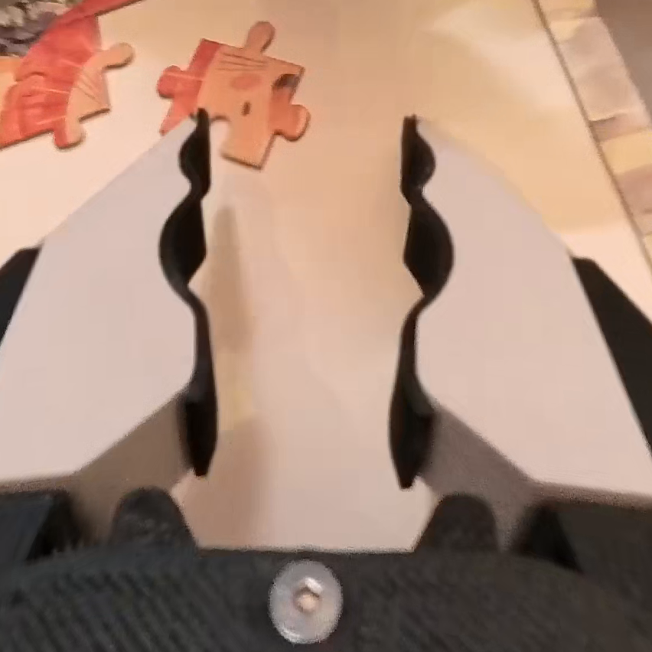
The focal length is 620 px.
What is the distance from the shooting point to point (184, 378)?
76mm

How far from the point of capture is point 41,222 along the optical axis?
0.18 m

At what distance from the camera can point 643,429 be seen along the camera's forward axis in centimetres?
7.3

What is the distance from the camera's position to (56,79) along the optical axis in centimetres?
17.8

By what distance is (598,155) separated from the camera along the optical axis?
146 millimetres

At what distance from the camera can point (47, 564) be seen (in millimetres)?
59

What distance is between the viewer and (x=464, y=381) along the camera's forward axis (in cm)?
7.7

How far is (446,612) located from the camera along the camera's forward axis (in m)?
0.06

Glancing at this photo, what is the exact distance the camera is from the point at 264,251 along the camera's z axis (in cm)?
16.3
